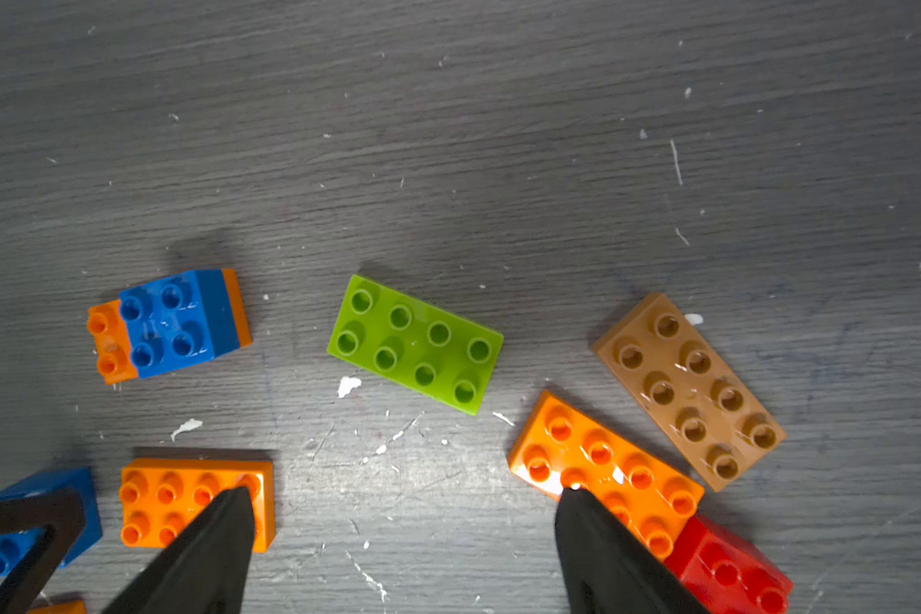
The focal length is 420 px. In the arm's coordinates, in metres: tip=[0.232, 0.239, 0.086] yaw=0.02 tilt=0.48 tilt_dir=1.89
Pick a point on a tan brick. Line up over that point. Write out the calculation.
Tan brick: pixel (691, 391)
Spot straight below the gripper: (446, 409)
Offset right in the picture ≈ 0.088 m
Offset up in the picture ≈ 0.009 m
Picture right, in the arm's axes = (cos(yaw), sin(yaw)) = (cos(0.02), sin(0.02)) = (1.000, 0.020)
Picture up, in the arm's axes = (-sin(yaw), cos(yaw)) = (-0.020, 1.000)
Move = offset right * picture right + offset up * picture up = 0.088 * (1.000, 0.020) + 0.009 * (-0.020, 1.000) = (0.088, 0.011) m
New position = tip + move = (0.232, 0.239) + (0.088, 0.011) = (0.320, 0.250) m
Distance to move = sqrt(0.088^2 + 0.011^2) = 0.089 m
Lined up before the move (within 0.02 m)? 0.089 >= 0.02, so no
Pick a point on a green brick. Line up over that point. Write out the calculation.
Green brick: pixel (414, 342)
Spot straight below the gripper: (446, 409)
Offset right in the picture ≈ -0.013 m
Offset up in the picture ≈ 0.023 m
Picture right, in the arm's axes = (cos(yaw), sin(yaw)) = (cos(0.02), sin(0.02)) = (1.000, 0.020)
Picture up, in the arm's axes = (-sin(yaw), cos(yaw)) = (-0.020, 1.000)
Move = offset right * picture right + offset up * picture up = -0.013 * (1.000, 0.020) + 0.023 * (-0.020, 1.000) = (-0.013, 0.023) m
New position = tip + move = (0.232, 0.239) + (-0.013, 0.023) = (0.219, 0.262) m
Distance to move = sqrt((-0.013)^2 + 0.023^2) = 0.026 m
Lined up before the move (within 0.02 m)? 0.026 >= 0.02, so no
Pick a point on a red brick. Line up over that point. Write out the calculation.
Red brick: pixel (731, 573)
Spot straight below the gripper: (446, 409)
Offset right in the picture ≈ 0.096 m
Offset up in the picture ≈ -0.044 m
Picture right, in the arm's axes = (cos(yaw), sin(yaw)) = (cos(0.02), sin(0.02)) = (1.000, 0.020)
Picture up, in the arm's axes = (-sin(yaw), cos(yaw)) = (-0.020, 1.000)
Move = offset right * picture right + offset up * picture up = 0.096 * (1.000, 0.020) + (-0.044) * (-0.020, 1.000) = (0.097, -0.042) m
New position = tip + move = (0.232, 0.239) + (0.097, -0.042) = (0.329, 0.197) m
Distance to move = sqrt(0.097^2 + (-0.042)^2) = 0.106 m
Lined up before the move (within 0.02 m)? 0.106 >= 0.02, so no
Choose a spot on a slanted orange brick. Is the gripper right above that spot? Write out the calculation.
Slanted orange brick: pixel (605, 468)
Spot straight below the gripper: (446, 409)
Offset right in the picture ≈ 0.059 m
Offset up in the picture ≈ -0.018 m
Picture right, in the arm's axes = (cos(yaw), sin(yaw)) = (cos(0.02), sin(0.02)) = (1.000, 0.020)
Picture up, in the arm's axes = (-sin(yaw), cos(yaw)) = (-0.020, 1.000)
Move = offset right * picture right + offset up * picture up = 0.059 * (1.000, 0.020) + (-0.018) * (-0.020, 1.000) = (0.059, -0.017) m
New position = tip + move = (0.232, 0.239) + (0.059, -0.017) = (0.291, 0.222) m
Distance to move = sqrt(0.059^2 + (-0.017)^2) = 0.061 m
Lined up (within 0.02 m)? 0.061 >= 0.02, so no
